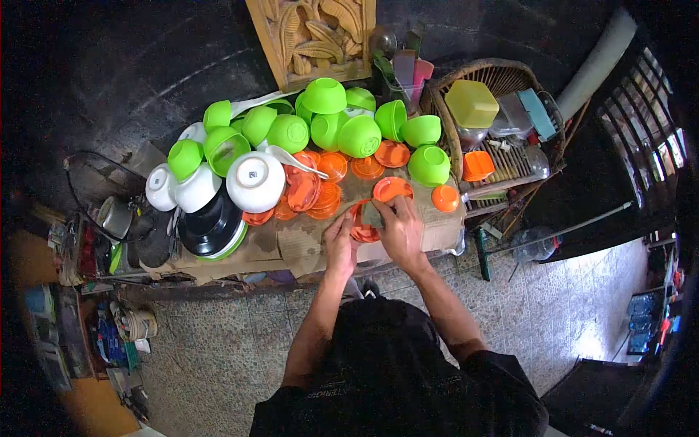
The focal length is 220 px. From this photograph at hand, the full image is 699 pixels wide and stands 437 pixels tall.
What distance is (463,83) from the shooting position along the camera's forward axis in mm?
474

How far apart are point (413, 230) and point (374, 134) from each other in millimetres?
234

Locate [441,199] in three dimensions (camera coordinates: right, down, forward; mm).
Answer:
(209, -41, 493)

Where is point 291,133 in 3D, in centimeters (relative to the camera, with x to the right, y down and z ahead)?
(-14.0, -19.4, 48.3)

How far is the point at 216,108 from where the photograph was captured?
0.449 m

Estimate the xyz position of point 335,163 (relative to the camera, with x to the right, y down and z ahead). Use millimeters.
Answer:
(-39, -130, 538)

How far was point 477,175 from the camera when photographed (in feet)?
1.765

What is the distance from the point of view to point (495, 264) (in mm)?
1334

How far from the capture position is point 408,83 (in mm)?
475

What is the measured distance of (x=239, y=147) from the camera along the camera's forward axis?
0.534 m

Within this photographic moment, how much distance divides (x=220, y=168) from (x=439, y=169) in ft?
1.836

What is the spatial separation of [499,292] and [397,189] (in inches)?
55.88

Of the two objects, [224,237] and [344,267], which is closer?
[344,267]

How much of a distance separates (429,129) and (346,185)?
0.831 ft

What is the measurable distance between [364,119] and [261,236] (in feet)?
1.173

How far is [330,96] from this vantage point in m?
0.460

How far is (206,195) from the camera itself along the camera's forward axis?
462mm

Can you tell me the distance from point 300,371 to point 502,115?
0.911m

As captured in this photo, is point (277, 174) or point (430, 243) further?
point (430, 243)

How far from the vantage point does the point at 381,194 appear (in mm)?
513
